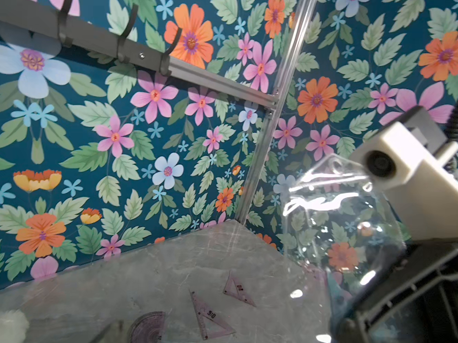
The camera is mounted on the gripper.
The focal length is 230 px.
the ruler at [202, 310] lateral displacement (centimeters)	left 7
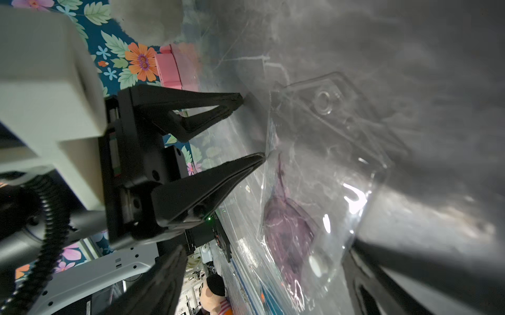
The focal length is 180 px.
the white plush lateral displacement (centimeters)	left 12
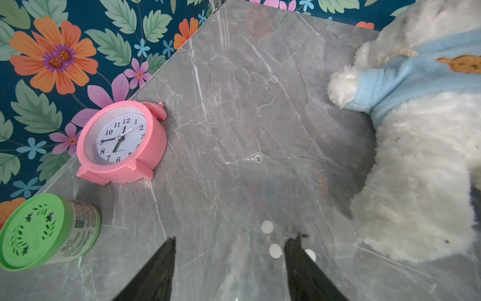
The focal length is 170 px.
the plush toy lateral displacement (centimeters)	right 18
